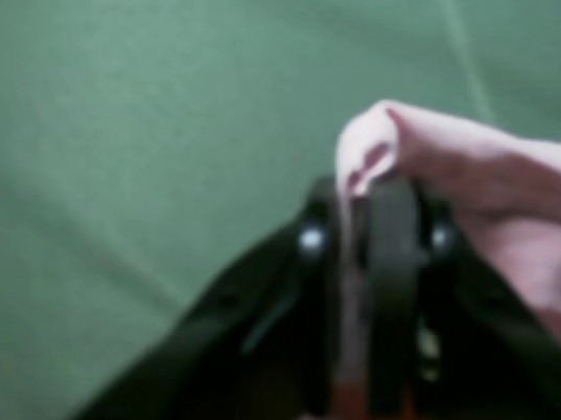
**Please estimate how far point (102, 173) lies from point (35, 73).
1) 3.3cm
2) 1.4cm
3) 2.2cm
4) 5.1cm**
4

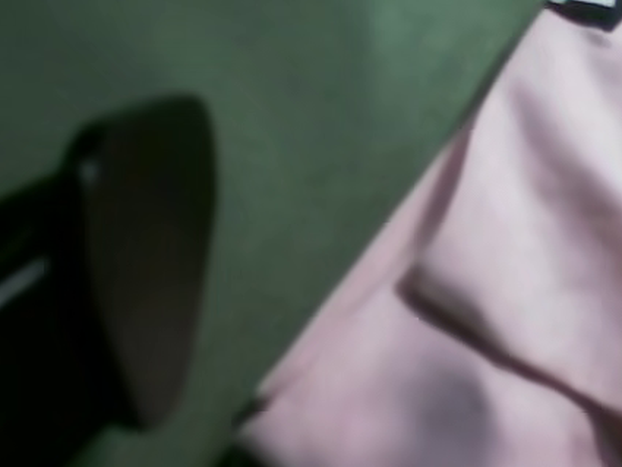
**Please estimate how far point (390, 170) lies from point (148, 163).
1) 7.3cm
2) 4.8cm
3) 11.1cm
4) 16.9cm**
1

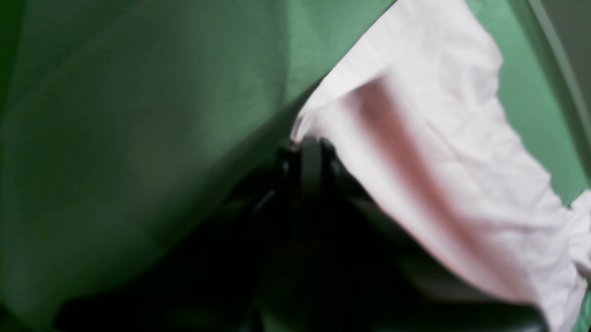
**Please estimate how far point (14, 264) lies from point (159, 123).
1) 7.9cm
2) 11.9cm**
2

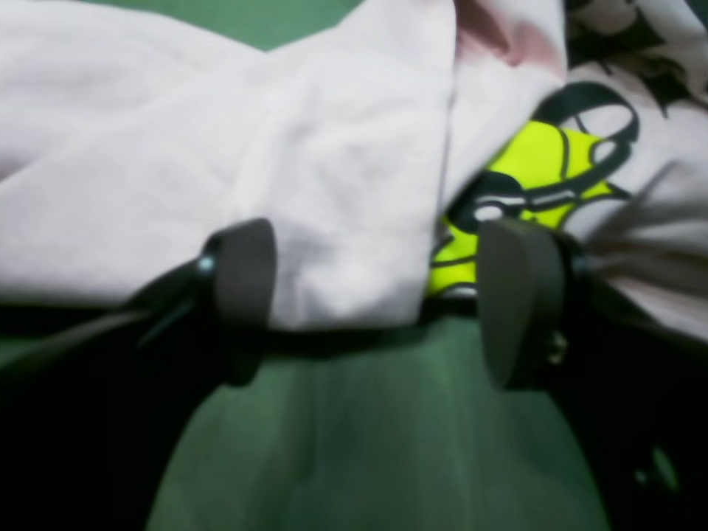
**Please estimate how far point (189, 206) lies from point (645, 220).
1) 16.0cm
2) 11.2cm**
1

